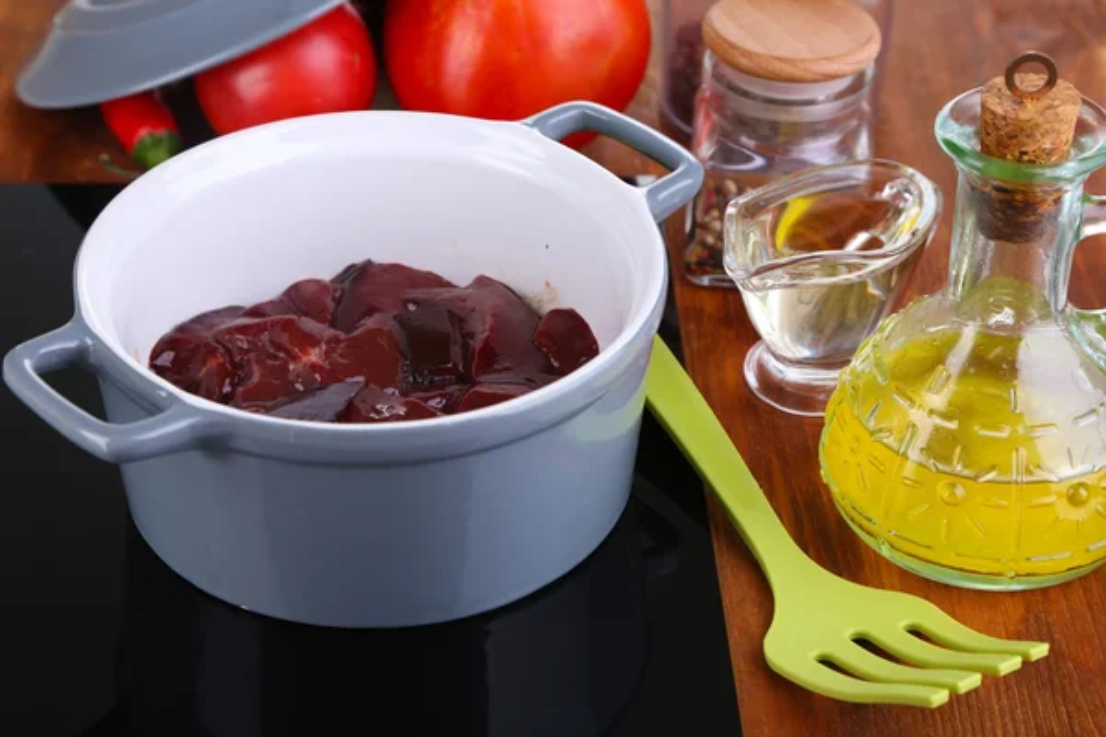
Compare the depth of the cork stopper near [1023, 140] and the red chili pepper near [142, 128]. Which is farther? the red chili pepper
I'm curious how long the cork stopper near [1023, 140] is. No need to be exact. 56 mm
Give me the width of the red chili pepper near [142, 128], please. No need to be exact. 24 mm
